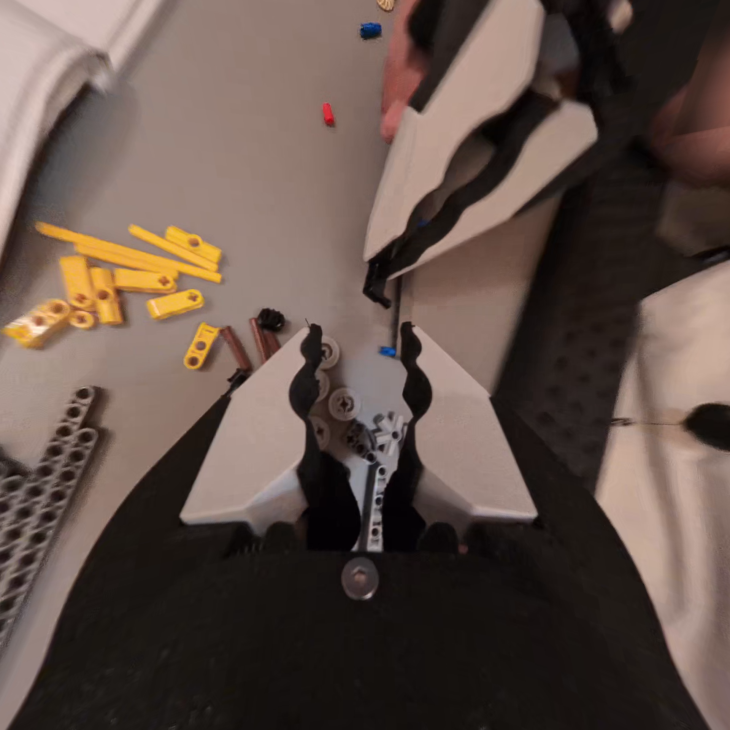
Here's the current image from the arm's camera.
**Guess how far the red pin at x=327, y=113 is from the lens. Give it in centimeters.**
Maybe 18.1 centimeters.

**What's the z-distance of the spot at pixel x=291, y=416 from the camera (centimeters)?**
Close to 8.6 centimeters.

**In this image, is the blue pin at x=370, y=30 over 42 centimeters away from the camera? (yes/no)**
No.

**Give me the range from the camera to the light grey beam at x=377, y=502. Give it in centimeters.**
That's 17.2 centimeters.

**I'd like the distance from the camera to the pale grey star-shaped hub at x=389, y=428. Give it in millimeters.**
Around 176 millimeters.

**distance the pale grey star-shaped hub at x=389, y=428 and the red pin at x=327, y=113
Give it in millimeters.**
Roughly 189 millimeters.

